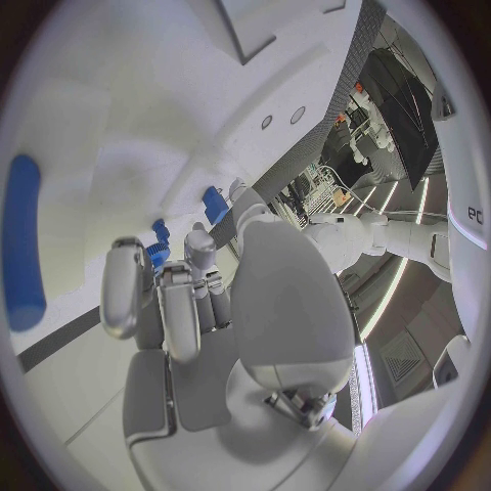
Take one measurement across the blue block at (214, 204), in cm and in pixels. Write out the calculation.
True span ≈ 2.0 cm
Opposite edges: (206, 209), (224, 199)
Apparent span = √((224 - 206)² + (209 - 199)²) = 21 px
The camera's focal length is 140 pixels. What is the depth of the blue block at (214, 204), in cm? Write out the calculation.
Depth = focal length · true span / apparent span = 140 · 2.0 / 21 = 13.3 cm
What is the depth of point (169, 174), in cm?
9.0
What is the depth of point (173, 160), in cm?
8.2
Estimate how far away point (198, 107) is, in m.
0.063
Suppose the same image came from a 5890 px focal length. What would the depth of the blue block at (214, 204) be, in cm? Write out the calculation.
Depth = focal length · true span / apparent span = 5890 · 2.0 / 21 = 561.0 cm
